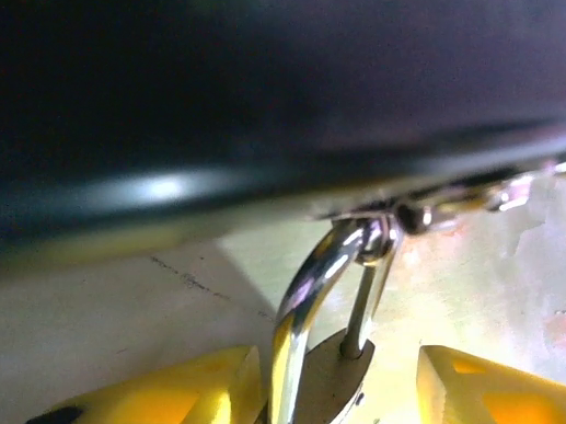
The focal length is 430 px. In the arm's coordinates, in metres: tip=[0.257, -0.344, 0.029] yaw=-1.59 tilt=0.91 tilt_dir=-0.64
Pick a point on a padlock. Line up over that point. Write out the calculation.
Padlock: pixel (312, 400)
Where the gripper would land: (337, 339)
Gap right in the image ≈ -0.013 m
Gap up in the image ≈ -0.009 m
Image right, in the arm's axes = (cos(yaw), sin(yaw)) = (cos(-1.59), sin(-1.59)) = (-0.019, -1.000)
Image up, in the arm's axes = (-sin(yaw), cos(yaw)) = (1.000, -0.019)
Move = gap right * image right + gap up * image up = -0.013 * (-0.019, -1.000) + (-0.009) * (1.000, -0.019) = (-0.009, 0.013) m
Goal = tip + move = (0.257, -0.344) + (-0.009, 0.013) = (0.248, -0.331) m
Distance to move = sqrt((-0.009)^2 + 0.013^2) = 0.016 m
Already lined up (within 0.02 m)? 0.016 < 0.02, so yes
